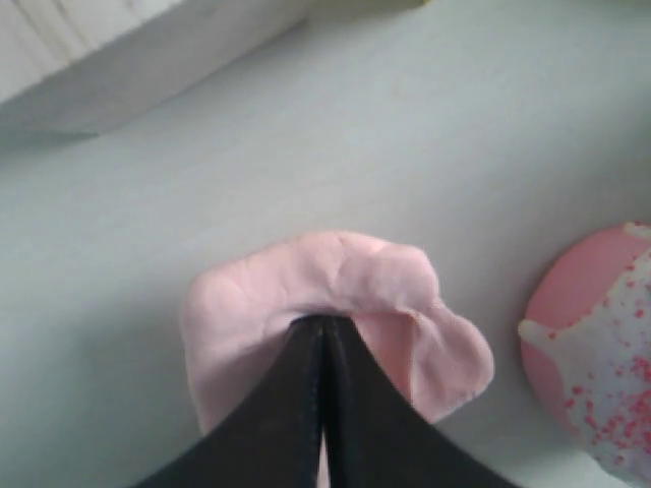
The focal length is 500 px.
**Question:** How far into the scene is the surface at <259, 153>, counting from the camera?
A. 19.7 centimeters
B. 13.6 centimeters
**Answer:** B. 13.6 centimeters

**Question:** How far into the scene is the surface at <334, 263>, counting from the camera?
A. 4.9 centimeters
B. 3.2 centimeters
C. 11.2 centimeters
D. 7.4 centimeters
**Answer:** C. 11.2 centimeters

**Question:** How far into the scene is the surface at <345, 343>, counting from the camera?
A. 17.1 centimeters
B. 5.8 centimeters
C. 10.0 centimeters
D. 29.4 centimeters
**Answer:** C. 10.0 centimeters

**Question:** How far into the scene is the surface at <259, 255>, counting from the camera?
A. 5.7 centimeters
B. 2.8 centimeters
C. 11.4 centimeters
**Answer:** C. 11.4 centimeters

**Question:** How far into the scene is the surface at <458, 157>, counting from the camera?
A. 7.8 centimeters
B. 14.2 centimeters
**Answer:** B. 14.2 centimeters

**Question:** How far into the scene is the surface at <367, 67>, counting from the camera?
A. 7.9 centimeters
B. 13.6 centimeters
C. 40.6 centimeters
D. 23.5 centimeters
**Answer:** B. 13.6 centimeters

